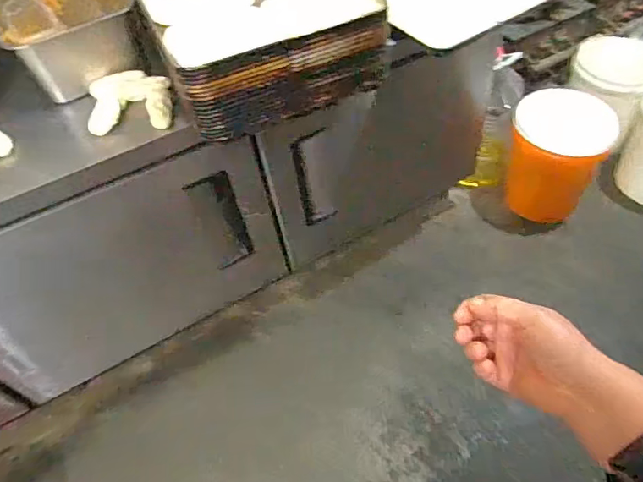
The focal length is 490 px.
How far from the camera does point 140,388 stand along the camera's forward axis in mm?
1460

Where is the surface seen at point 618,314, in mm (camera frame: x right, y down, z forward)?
(1045, 257, 1662)

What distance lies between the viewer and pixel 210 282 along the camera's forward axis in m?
1.527

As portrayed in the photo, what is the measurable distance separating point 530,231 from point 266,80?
1222 mm

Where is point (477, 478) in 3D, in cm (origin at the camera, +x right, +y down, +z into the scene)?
(39.5, 59.5, 123.2)

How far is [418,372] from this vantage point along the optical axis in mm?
1496

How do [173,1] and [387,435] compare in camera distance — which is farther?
[387,435]

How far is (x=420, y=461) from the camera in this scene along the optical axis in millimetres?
1322

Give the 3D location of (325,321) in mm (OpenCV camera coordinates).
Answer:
(16, 255, 1572)

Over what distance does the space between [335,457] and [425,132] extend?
3.378ft

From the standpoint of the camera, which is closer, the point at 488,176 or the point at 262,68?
the point at 262,68

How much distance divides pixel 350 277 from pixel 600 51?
1.204 metres

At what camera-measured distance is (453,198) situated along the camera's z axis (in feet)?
5.901

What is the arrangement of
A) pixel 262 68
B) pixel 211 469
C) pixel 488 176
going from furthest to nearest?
pixel 488 176 → pixel 211 469 → pixel 262 68

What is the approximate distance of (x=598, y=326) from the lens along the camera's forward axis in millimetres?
1705

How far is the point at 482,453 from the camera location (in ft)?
4.094

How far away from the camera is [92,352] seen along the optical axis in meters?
1.443

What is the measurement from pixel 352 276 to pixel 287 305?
250 mm

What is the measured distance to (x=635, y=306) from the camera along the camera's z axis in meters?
1.615

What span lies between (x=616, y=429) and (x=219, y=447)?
4.010 ft

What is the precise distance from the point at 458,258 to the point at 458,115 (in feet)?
1.695

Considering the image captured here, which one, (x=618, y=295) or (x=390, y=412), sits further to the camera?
(x=618, y=295)

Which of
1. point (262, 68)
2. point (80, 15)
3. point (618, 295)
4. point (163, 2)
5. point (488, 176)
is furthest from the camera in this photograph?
point (488, 176)
